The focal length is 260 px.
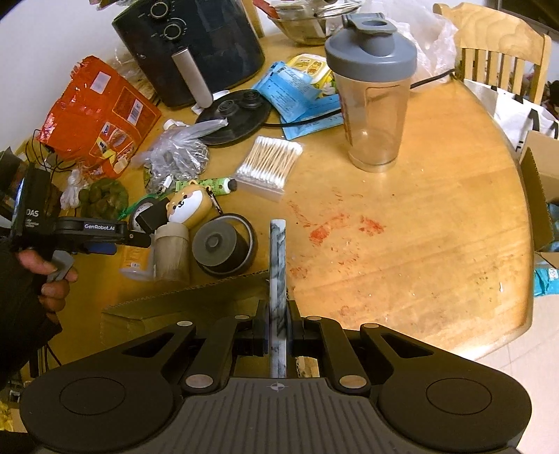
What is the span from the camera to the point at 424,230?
27.3 centimetres

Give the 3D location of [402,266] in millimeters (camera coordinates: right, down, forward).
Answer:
(138, 25, 266)

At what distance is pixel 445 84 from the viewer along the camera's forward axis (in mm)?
345

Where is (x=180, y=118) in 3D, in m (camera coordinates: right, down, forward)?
(-0.212, -0.273, 0.497)

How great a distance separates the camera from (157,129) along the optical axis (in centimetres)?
50.8

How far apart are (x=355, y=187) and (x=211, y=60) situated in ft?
1.238

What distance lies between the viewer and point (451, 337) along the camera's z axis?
219mm

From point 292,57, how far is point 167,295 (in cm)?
56.2

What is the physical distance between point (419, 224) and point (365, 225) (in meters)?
0.068

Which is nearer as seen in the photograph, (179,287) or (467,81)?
(179,287)

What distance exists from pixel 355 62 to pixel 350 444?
0.786ft

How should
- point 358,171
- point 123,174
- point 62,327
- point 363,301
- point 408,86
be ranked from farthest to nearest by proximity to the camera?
point 123,174 → point 62,327 → point 358,171 → point 363,301 → point 408,86

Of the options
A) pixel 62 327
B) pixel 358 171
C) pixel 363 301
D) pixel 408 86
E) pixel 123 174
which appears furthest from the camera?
pixel 123 174

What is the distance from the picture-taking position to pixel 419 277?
25.6 centimetres

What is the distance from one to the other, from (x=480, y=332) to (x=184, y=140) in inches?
19.32

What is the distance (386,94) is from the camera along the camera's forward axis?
0.201 m

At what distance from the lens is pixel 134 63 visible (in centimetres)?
52.2

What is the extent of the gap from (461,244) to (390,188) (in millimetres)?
114

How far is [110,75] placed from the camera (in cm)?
36.2

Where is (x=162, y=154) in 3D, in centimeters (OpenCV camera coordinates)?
(-18.6, -14.5, 37.9)

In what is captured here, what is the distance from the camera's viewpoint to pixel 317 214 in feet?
1.046

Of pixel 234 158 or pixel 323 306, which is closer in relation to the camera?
pixel 323 306
